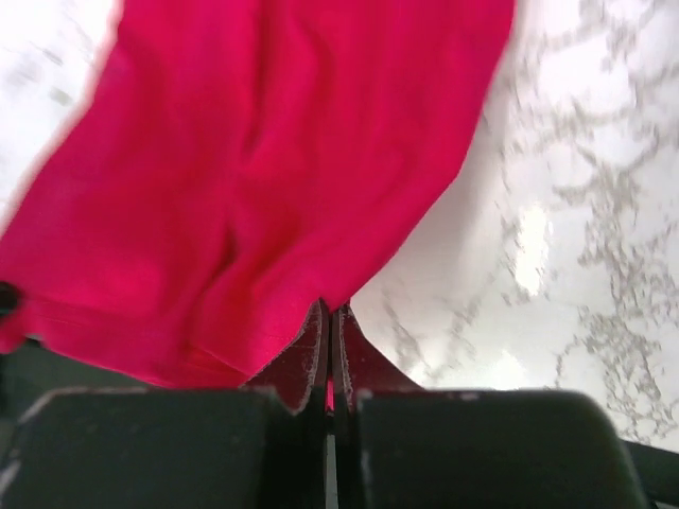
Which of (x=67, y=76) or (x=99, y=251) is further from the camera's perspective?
(x=67, y=76)

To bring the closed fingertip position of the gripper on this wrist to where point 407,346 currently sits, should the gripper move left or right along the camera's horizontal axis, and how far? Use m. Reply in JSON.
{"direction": "right", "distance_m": 0.039}

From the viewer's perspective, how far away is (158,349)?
0.198 metres

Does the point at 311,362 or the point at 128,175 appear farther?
the point at 128,175

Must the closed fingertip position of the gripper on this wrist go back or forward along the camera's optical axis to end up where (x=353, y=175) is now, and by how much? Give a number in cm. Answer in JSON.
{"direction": "forward", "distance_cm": 5.1}

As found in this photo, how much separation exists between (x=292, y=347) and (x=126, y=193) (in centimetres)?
14.7

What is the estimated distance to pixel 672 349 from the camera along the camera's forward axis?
0.184 m

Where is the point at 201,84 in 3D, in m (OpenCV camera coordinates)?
(-0.069, -0.087, 0.210)

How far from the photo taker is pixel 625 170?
0.587ft

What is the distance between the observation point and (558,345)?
0.198 m

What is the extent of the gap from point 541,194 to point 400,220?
66 mm

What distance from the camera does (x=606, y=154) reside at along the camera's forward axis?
180 millimetres

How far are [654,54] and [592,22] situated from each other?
2.8cm

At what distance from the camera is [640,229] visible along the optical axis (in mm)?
181

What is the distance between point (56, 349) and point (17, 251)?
0.048 meters

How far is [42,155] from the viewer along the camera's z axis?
10.97 inches

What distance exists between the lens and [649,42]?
17.0cm

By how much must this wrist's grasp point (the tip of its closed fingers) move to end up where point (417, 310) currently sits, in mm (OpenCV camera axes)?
(44, 8, 68)

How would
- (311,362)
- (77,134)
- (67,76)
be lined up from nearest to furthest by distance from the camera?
(311,362), (77,134), (67,76)

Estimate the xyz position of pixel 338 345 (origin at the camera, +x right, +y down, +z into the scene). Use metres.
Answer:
(0.000, 0.022, 0.103)

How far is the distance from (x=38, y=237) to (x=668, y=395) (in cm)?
29.9

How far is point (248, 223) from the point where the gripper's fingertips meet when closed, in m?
0.083

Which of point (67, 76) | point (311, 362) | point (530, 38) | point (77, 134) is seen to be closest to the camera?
point (311, 362)

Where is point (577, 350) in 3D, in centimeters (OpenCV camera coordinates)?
(11.5, 4.5, 19.6)

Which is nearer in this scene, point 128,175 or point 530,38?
point 530,38

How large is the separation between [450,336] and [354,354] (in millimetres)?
130

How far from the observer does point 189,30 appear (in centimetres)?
20.8
